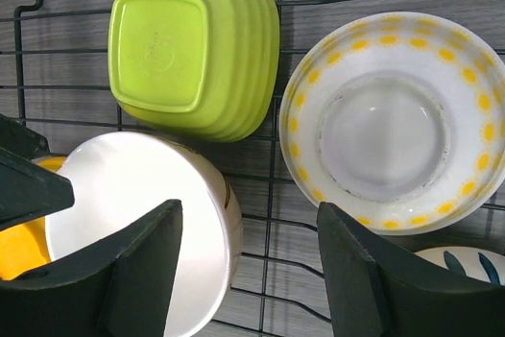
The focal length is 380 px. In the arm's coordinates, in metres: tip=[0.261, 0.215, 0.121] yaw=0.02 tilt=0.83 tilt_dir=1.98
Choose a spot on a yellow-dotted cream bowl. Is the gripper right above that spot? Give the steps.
Yellow-dotted cream bowl: at (399, 132)
Where the gripper would land: (313, 175)
Error right in the picture ≈ 0.054 m
Error up in the picture ≈ 0.031 m
Picture right, in the arm's axes = (cos(yaw), sin(yaw)) = (cos(0.02), sin(0.02)) = (1.000, 0.020)
Picture up, in the arm's axes = (-sin(yaw), cos(yaw)) = (-0.020, 1.000)
Move = error right × picture right + error up × picture up = 0.054 × (1.000, 0.020) + 0.031 × (-0.020, 1.000) = (0.053, 0.032) m
Goal = tip + move = (0.261, 0.215) + (0.053, 0.032) = (0.314, 0.247) m
Distance to move = √(0.053² + 0.032²) = 0.062 m
Lined up (within 0.02 m)? 0.062 ≥ 0.02, so no
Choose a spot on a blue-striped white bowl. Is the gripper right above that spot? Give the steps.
Blue-striped white bowl: at (480, 264)
Where the gripper would land: (313, 175)
Error right in the picture ≈ 0.091 m
Error up in the picture ≈ -0.031 m
Picture right, in the arm's axes = (cos(yaw), sin(yaw)) = (cos(0.02), sin(0.02)) = (1.000, 0.020)
Picture up, in the arm's axes = (-sin(yaw), cos(yaw)) = (-0.020, 1.000)
Move = error right × picture right + error up × picture up = 0.091 × (1.000, 0.020) + (-0.031) × (-0.020, 1.000) = (0.092, -0.029) m
Goal = tip + move = (0.261, 0.215) + (0.092, -0.029) = (0.353, 0.186) m
Distance to move = √(0.092² + (-0.029)²) = 0.096 m
Lined up (within 0.02 m)? 0.096 ≥ 0.02, so no
